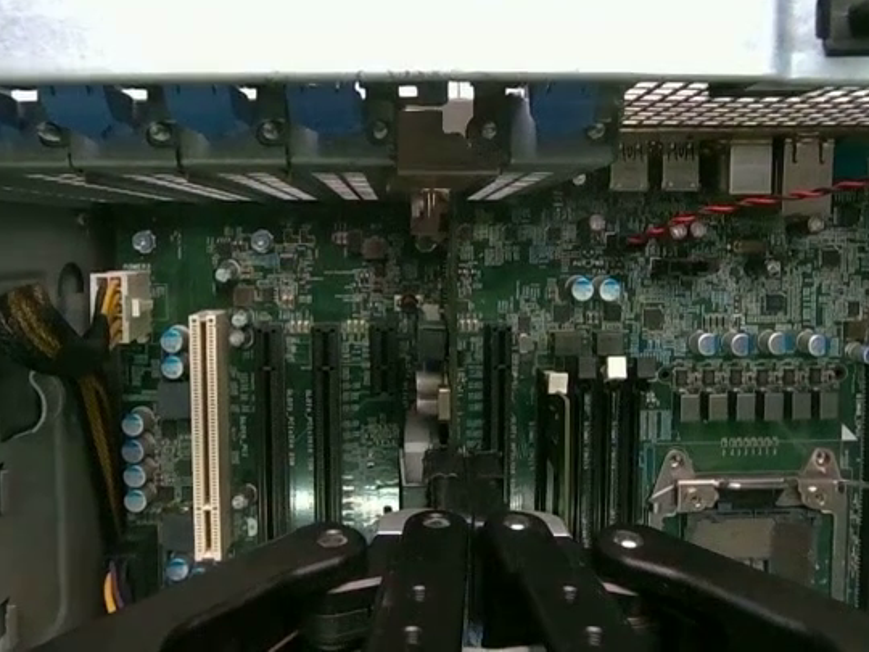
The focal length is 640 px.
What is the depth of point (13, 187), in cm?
14.7
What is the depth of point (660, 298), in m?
0.232
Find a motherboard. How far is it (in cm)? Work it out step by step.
Pixel: (670, 382)
Opposite edges: (121, 372), (868, 388)
Size in pixels = √((868 - 121)² + (388 - 372)²) = 747 px
True size ≈ 27.6 cm
Depth = focal length × true size / size in pixels = 640 × 27.6 / 747 = 23.6 cm
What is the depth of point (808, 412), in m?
0.229
